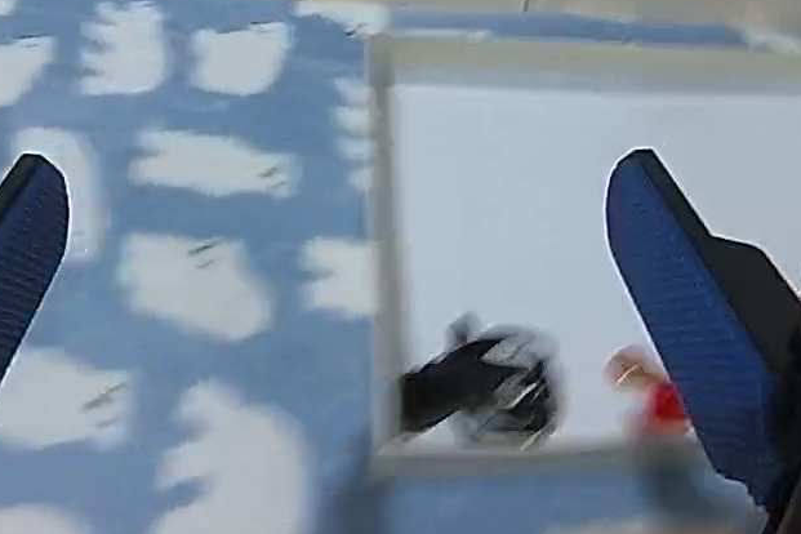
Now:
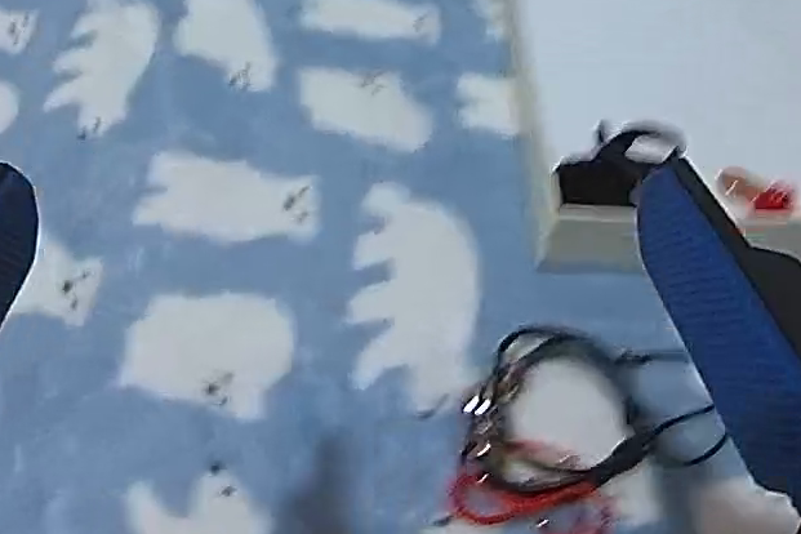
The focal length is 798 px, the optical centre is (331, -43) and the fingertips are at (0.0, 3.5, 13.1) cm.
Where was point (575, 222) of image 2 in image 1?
[412, 452]
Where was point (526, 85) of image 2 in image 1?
[390, 247]
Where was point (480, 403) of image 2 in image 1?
out of view
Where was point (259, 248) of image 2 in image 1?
[59, 457]
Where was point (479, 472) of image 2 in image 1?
out of view
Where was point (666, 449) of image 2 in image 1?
out of view
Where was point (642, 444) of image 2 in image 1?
out of view
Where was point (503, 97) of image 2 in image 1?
[359, 267]
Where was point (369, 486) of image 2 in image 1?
out of view
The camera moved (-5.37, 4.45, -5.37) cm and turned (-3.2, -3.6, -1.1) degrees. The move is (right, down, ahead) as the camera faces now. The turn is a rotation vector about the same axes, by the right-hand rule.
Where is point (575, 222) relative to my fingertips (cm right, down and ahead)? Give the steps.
Match in image 1: (412, 452)
Lens distortion: too large to triangulate
Depth ≈ 27.3 cm
Right of the camera ≈ 9.0 cm
Down from the camera ≈ 9.8 cm
Offset = (right, down, depth) − fingertips = (9.0, 9.8, 27.3) − (0.0, 3.5, 13.1) = (9.0, 6.3, 14.2) cm
Between the fingers? no
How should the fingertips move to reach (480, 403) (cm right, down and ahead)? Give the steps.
Match in image 1: out of view, so can't triangulate
Depth ≈ 23.3 cm
Right of the camera ≈ 5.0 cm
Down from the camera ≈ 14.9 cm
Offset = (right, down, depth) − fingertips = (5.0, 14.9, 23.3) − (0.0, 3.5, 13.1) = (5.0, 11.4, 10.2) cm
Between the fingers? no
